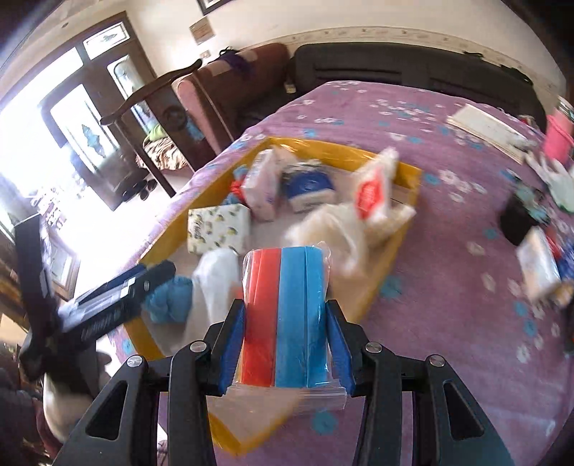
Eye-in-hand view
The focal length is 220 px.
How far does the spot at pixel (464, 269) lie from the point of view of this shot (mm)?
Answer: 164 mm
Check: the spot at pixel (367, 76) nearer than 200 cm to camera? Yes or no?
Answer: yes
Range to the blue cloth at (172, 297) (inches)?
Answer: 7.6 in
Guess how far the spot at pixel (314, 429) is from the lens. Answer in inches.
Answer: 5.1 in
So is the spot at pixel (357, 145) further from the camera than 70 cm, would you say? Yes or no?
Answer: no
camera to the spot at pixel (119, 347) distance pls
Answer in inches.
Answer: 8.0 in
